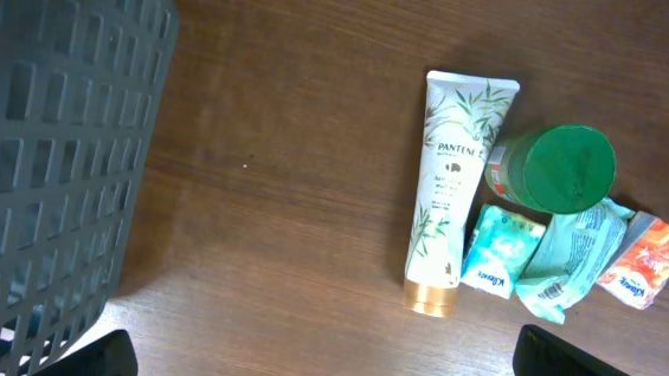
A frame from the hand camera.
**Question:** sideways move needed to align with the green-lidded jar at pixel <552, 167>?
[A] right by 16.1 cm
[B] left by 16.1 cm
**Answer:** [A] right by 16.1 cm

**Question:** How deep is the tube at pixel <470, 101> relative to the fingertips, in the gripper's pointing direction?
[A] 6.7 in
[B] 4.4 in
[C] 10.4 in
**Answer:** [C] 10.4 in

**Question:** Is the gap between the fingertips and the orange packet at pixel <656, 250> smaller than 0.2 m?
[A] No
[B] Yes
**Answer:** [A] No

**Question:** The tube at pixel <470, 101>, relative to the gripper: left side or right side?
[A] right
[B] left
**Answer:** [A] right

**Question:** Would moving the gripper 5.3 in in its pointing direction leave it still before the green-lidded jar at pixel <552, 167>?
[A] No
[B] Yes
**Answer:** [B] Yes

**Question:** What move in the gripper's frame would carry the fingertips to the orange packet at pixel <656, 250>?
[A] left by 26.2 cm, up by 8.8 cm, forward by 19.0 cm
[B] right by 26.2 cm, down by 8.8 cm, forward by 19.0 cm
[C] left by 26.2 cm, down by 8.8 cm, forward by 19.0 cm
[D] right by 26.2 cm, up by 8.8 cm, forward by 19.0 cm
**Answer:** [B] right by 26.2 cm, down by 8.8 cm, forward by 19.0 cm

